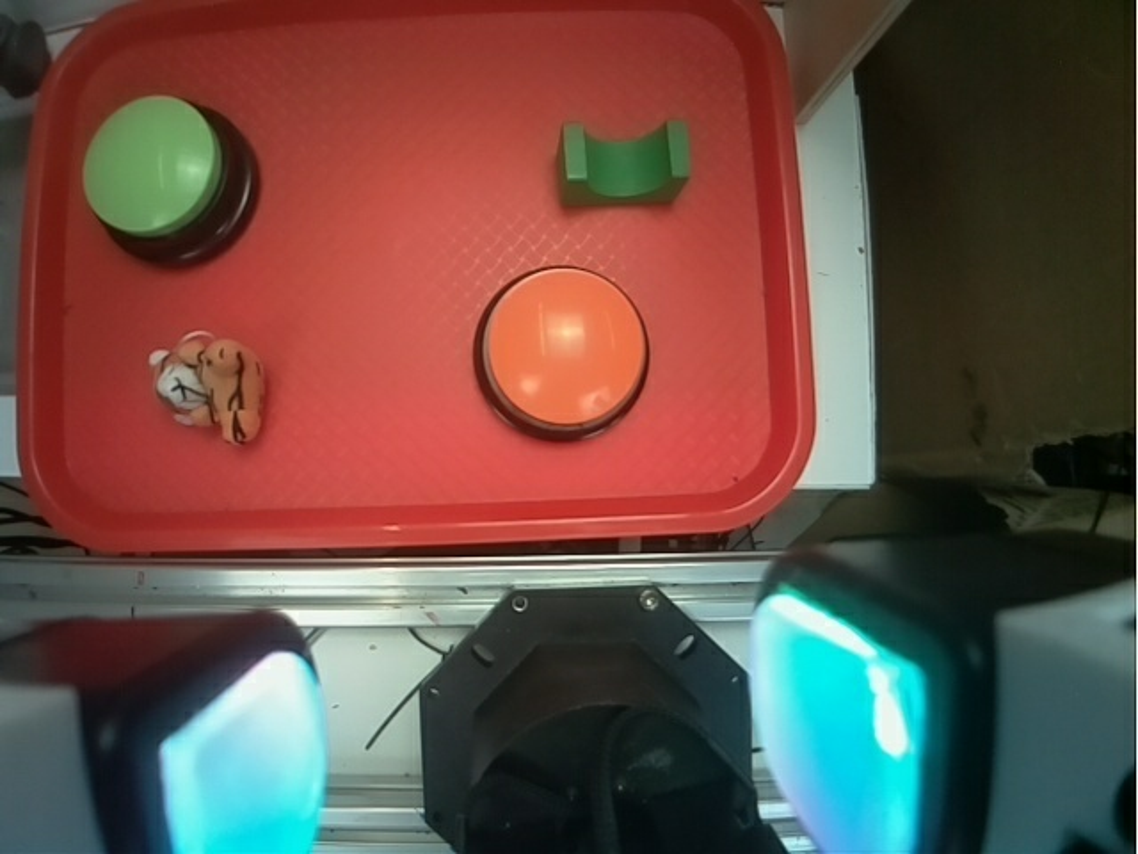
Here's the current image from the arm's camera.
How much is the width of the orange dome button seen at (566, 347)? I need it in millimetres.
87 mm wide.
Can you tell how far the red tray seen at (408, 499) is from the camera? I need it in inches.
It's about 12.5 in away.
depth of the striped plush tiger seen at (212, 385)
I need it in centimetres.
Maybe 29.8 cm.
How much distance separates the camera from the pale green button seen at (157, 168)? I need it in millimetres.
The camera is 278 mm from the pale green button seen at (157, 168).
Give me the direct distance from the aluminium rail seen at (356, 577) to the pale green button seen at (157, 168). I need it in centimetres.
23.3 cm or so.
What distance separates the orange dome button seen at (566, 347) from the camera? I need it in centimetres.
Its depth is about 29.9 cm.
